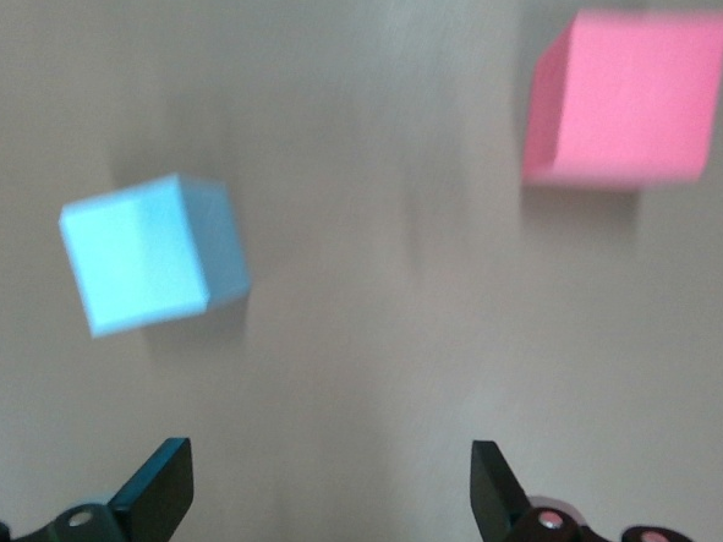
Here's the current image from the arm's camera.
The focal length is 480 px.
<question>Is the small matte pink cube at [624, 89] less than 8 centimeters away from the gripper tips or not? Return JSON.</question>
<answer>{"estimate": false}</answer>
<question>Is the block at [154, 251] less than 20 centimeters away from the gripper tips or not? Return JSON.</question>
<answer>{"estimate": true}</answer>
